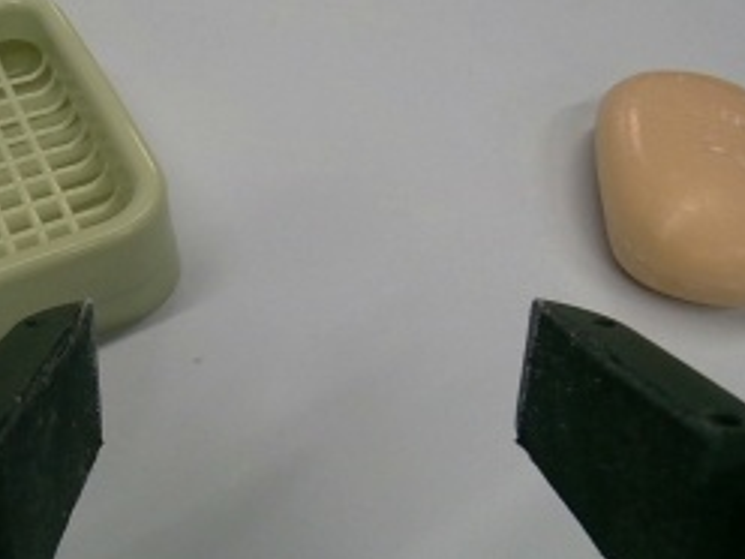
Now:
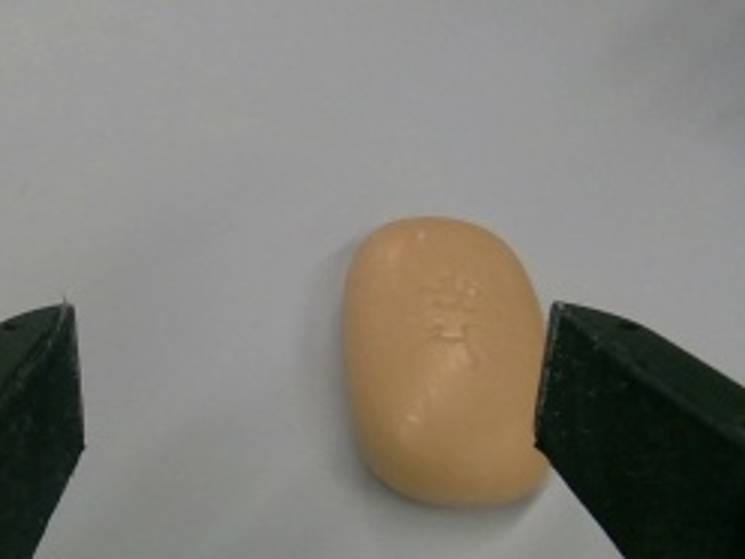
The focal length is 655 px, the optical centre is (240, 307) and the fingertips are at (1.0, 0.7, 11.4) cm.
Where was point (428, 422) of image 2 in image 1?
[688, 227]
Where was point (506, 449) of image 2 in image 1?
out of view
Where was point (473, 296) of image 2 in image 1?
[736, 125]
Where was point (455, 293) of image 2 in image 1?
[719, 121]
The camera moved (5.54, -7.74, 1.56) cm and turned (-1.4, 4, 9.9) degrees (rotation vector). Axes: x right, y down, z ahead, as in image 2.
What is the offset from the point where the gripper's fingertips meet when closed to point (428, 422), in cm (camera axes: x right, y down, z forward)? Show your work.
Same point in image 1: (688, 227)
Lens distortion: small
Corrected for the turn = (688, 227) rotated by (1.4, -4, -9.9) degrees = (605, 145)
Disparity in y = 145 - 422 = -277 px
Pixels from centre = 145 - 307 = -162 px
Depth = (focal length × move down - pixels from centre × move ahead) / disparity = (655 × (-7.74) - (-162) × 1.56) / (-277) = (-5069.7 - (-252.72)) / (-277) = -4816.98 / (-277) = 17.4 cm
Right of the camera = (x - centre x) × depth / focal length = (428 - 240) × 17.4 / 655 = 5.0 cm
Down from the camera = (y - centre y) × depth / focal length = (422 - 307) × 17.4 / 655 = 3.1 cm
Offset = (right, down, depth) - fingertips = (5.0, 3.1, 17.4) - (1.0, 0.7, 11.4) = (4.0, 2.4, 6.0) cm
Would the fingertips close on that exact spot? no
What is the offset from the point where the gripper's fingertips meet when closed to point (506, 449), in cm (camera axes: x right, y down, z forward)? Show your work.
Same point in image 1: out of view, so can't triangulate
Depth ≈ 16.4 cm
Right of the camera = (x - centre x) × depth / focal length = (506 - 240) × 16.4 / 655 = 6.7 cm
Down from the camera = (y - centre y) × depth / focal length = (449 - 307) × 16.4 / 655 = 3.6 cm
Offset = (right, down, depth) - fingertips = (6.7, 3.6, 16.4) - (1.0, 0.7, 11.4) = (5.7, 2.9, 5.0) cm
Would the fingertips close on that exact spot? no
